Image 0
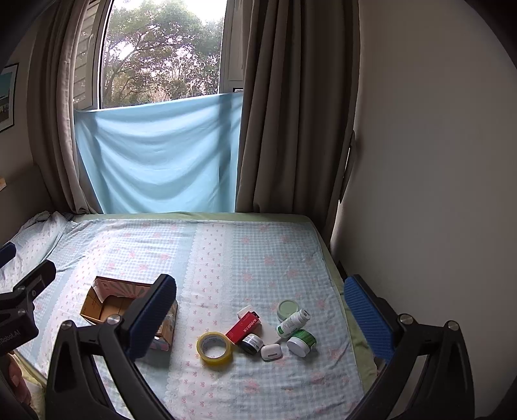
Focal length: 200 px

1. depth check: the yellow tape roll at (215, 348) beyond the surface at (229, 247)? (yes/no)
No.
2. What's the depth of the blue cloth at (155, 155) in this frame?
Approx. 960 millimeters.
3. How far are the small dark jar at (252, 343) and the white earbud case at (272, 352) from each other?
Approx. 58 millimeters.
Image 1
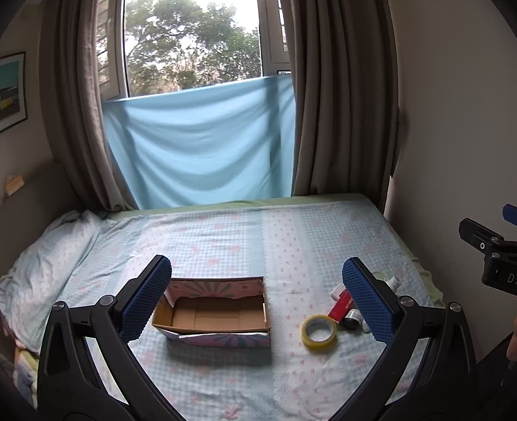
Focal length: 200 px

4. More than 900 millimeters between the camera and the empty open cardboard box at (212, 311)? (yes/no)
No.
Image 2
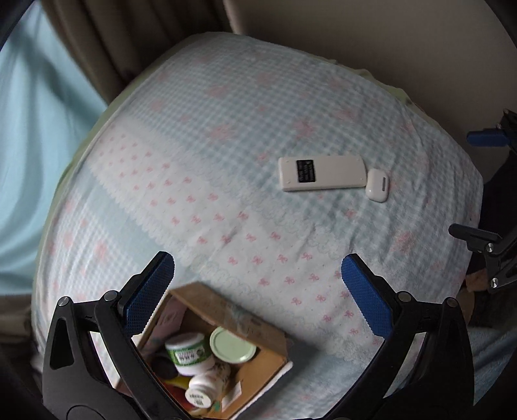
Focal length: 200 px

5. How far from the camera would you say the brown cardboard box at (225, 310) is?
Approx. 222 millimeters.
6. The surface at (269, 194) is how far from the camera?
Approx. 293 millimeters.
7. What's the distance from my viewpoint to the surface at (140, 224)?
Approx. 299 millimeters.
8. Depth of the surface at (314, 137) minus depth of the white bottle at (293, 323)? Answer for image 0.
Approx. 401 millimeters.
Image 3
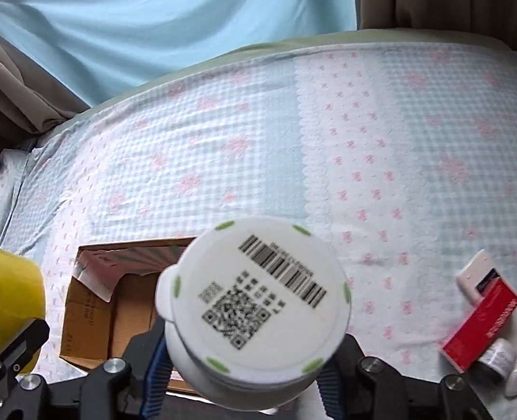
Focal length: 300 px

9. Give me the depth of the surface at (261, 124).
Approx. 487 millimeters.
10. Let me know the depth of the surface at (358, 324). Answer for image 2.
Approx. 231 millimeters.
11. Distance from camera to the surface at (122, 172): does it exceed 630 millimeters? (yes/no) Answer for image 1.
Yes.
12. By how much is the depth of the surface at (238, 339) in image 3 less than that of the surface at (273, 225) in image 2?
217 millimeters.
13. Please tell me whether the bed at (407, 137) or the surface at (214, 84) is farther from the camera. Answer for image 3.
The surface at (214, 84).
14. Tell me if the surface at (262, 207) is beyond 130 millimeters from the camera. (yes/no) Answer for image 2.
Yes.
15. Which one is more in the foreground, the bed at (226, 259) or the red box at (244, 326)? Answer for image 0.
The red box.
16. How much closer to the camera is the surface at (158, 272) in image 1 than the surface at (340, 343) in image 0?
353 millimeters.
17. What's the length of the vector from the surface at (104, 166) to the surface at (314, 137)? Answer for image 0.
Approx. 1232 millimeters.
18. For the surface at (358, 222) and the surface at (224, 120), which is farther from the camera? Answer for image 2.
The surface at (224, 120).
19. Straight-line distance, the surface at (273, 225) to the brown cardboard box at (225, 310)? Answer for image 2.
Approx. 135 millimeters.
